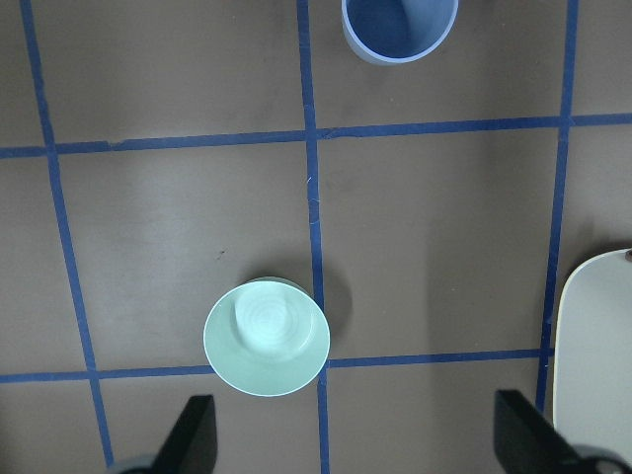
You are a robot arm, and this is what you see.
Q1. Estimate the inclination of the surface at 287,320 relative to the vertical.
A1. About 87°.

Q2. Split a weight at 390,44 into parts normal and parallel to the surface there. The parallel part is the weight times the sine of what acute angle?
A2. About 1°.

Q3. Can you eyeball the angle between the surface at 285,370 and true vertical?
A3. About 17°.

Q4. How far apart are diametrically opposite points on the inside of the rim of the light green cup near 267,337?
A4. About 4 inches.

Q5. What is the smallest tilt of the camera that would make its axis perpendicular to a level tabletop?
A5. About 15°.

